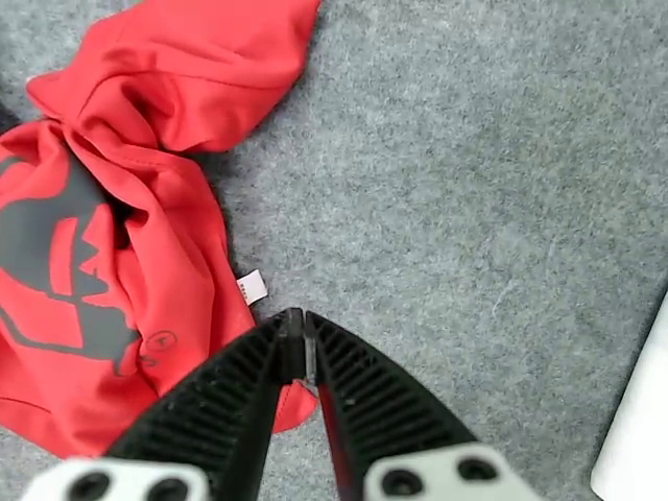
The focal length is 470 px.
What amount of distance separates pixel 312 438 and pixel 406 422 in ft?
0.61

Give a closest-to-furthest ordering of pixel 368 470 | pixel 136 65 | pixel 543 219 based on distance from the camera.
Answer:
pixel 368 470 < pixel 136 65 < pixel 543 219

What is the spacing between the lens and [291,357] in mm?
119

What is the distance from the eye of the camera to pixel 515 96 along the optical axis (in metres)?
0.21

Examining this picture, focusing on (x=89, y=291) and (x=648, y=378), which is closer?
(x=89, y=291)

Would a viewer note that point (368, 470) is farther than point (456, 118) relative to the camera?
No

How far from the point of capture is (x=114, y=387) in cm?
18.9

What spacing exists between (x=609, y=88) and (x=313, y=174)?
138 mm

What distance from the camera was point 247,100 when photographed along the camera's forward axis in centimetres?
18.5

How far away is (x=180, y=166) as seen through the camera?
0.626 feet

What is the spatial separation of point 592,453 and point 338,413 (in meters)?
0.23

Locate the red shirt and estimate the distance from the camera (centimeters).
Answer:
(157, 260), 18.0 centimeters

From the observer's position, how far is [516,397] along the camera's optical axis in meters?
0.24

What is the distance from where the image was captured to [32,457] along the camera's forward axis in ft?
0.83

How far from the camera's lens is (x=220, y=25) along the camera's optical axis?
182 millimetres

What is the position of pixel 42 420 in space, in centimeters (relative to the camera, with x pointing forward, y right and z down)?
(23.6, -13.8, 8.7)

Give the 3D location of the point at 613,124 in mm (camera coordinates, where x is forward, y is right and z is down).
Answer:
(216, 133, -55)

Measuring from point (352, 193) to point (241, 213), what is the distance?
0.05 meters
